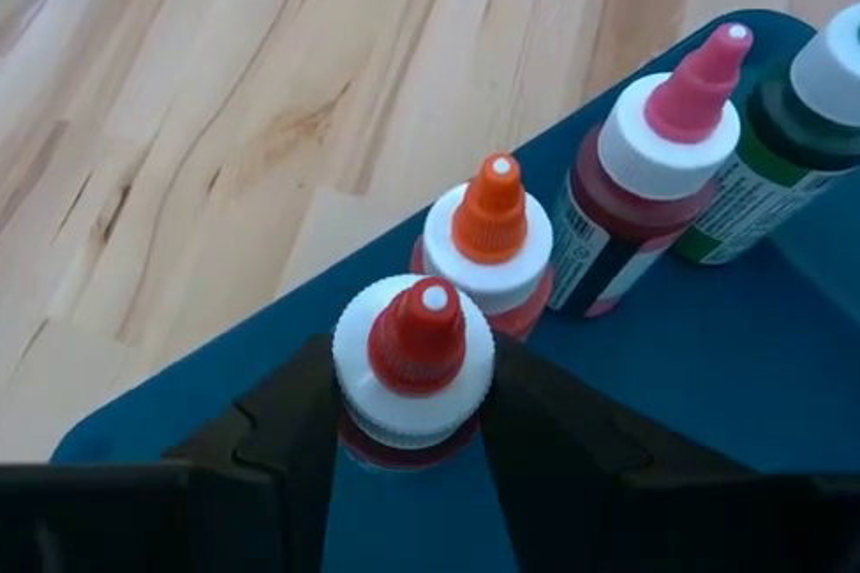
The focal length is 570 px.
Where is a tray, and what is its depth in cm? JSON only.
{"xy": [758, 349], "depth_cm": 19.9}
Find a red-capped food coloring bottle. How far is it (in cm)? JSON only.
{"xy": [637, 191], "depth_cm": 13.3}
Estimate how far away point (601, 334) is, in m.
0.206
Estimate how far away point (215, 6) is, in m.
0.288
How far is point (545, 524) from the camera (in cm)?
7.3
